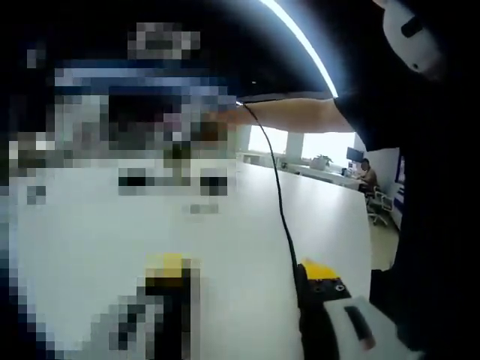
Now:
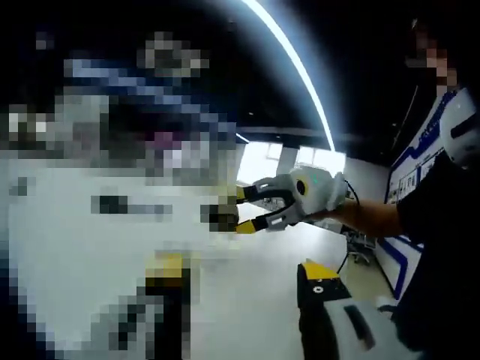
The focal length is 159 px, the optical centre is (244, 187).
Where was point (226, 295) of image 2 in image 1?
[259, 240]
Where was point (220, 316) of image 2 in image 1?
[258, 259]
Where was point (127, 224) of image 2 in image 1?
[151, 196]
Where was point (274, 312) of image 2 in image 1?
[307, 252]
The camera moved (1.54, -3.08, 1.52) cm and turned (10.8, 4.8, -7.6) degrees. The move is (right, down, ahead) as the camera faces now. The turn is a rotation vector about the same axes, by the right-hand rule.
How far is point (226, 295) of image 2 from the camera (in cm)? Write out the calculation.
Match in image 1: (259, 240)
Lens distortion: too large to triangulate
Depth ~ 16.4 cm
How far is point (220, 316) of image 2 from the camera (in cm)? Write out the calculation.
Match in image 1: (258, 259)
Lens distortion: too large to triangulate
Depth ~ 12.5 cm
